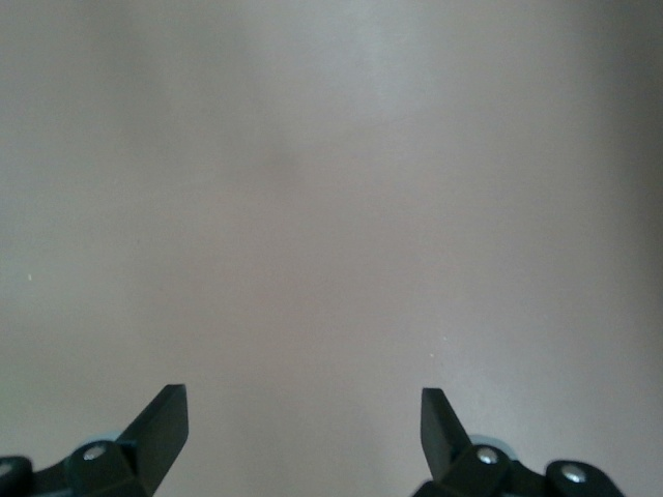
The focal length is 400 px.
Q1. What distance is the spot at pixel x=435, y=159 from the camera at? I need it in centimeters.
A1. 43.3cm from the camera.

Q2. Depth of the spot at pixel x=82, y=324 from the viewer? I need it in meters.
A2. About 0.473m.

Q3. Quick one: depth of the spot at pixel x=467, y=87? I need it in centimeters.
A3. Roughly 42.6cm from the viewpoint.

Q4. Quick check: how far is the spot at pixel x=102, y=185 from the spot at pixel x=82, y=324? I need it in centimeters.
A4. My estimate is 16.7cm.

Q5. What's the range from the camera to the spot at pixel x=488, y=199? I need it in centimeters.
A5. Approximately 43.0cm.

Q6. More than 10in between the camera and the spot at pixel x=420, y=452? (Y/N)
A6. Y

